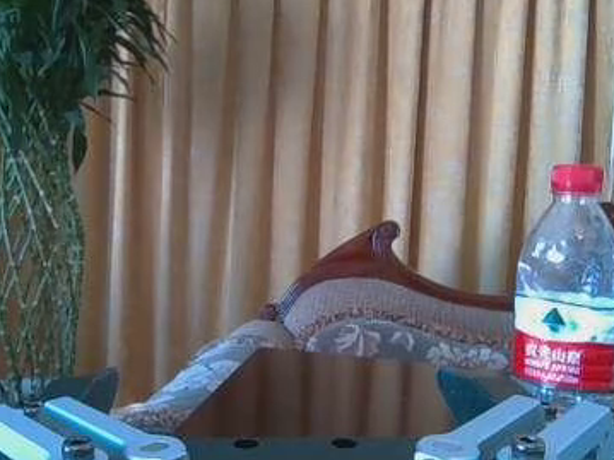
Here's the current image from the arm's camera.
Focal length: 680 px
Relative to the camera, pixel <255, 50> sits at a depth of 2.48 meters.
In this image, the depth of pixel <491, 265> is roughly 2.41 meters.
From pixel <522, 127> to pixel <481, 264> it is 0.49 meters.
